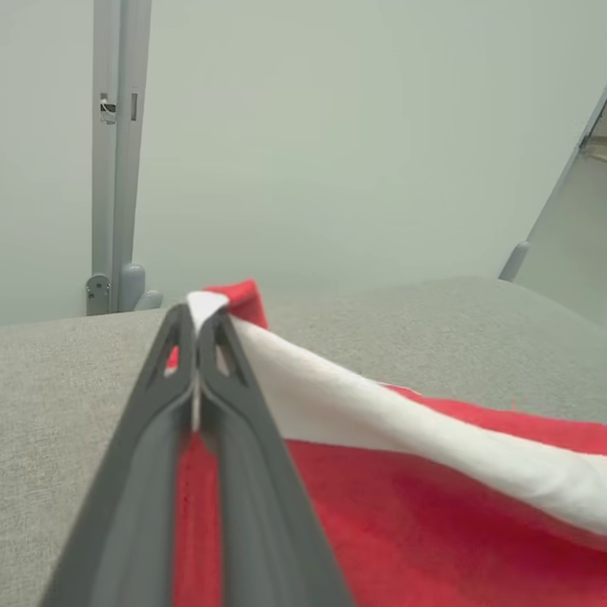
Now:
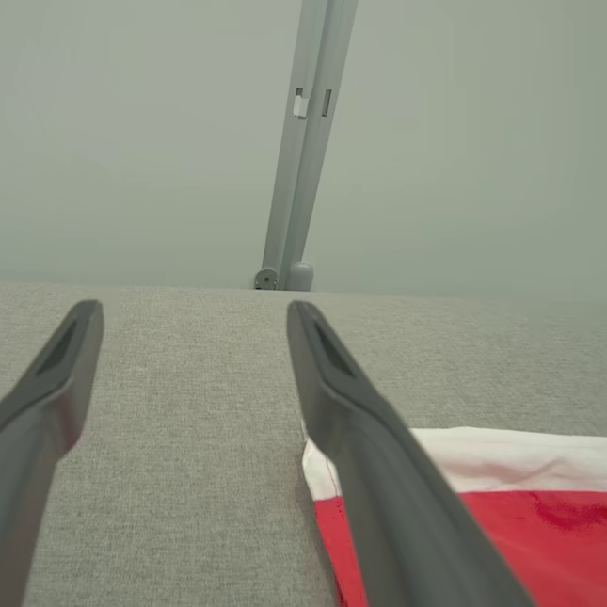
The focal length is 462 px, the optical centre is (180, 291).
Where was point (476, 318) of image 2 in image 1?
[275, 325]
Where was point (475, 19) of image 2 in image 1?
[262, 24]
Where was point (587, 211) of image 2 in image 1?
[371, 192]
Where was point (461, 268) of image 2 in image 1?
[276, 252]
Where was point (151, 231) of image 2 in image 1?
out of view
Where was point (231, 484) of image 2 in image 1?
[33, 583]
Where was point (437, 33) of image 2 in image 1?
[229, 38]
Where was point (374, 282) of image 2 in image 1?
[202, 274]
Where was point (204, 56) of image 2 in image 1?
out of view
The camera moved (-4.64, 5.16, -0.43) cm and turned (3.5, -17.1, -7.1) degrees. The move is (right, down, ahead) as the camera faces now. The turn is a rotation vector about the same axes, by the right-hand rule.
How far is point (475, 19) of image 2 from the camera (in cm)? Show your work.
Match in image 1: (262, 24)
Lens distortion: too large to triangulate
Depth by eye ~ 57.1 cm
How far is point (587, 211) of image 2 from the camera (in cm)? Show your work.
Match in image 1: (371, 192)
Lens distortion: too large to triangulate
Depth by eye ~ 70.7 cm
